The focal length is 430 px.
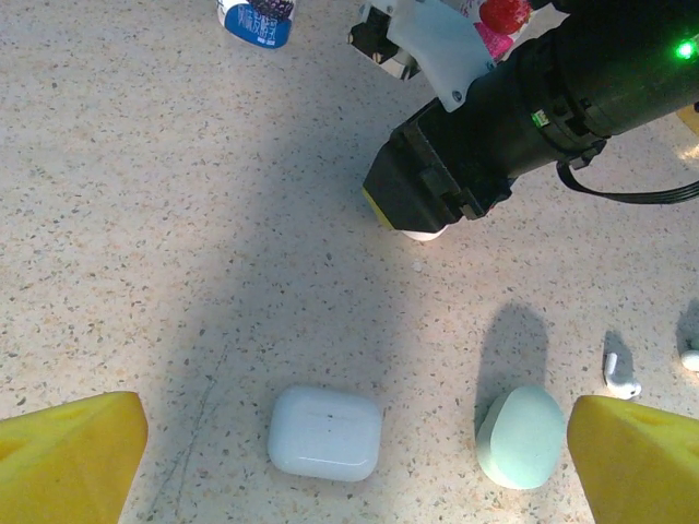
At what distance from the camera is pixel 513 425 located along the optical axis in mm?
242

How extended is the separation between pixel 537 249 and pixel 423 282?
10.8 centimetres

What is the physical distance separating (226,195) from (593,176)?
331mm

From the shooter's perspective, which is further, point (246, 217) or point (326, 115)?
point (326, 115)

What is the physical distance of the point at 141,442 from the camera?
9.6 centimetres

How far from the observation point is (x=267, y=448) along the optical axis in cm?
22.1

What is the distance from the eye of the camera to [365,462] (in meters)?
0.222

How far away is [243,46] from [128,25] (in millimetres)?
92

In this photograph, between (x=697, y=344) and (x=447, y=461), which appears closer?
(x=447, y=461)

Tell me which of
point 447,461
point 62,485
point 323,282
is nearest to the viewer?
point 62,485

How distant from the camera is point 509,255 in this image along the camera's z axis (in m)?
0.328

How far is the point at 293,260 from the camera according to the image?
11.20 inches

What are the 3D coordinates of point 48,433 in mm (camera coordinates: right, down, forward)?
(-51, 29, 71)

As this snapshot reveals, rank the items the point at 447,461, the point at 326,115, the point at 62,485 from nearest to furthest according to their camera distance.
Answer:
the point at 62,485 < the point at 447,461 < the point at 326,115

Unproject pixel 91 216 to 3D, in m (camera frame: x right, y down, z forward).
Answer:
(-0.163, -0.028, 0.266)

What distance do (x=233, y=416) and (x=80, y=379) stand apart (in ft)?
0.272

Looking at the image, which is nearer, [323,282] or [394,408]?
[394,408]

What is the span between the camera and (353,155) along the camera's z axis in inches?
13.31

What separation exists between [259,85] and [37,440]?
33.2 cm

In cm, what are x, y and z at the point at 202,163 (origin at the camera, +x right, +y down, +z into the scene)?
(-10.5, -7.0, 30.3)

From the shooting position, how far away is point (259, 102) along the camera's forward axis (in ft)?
1.119

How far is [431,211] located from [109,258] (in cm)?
19.6

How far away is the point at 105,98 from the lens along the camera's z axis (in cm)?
30.9
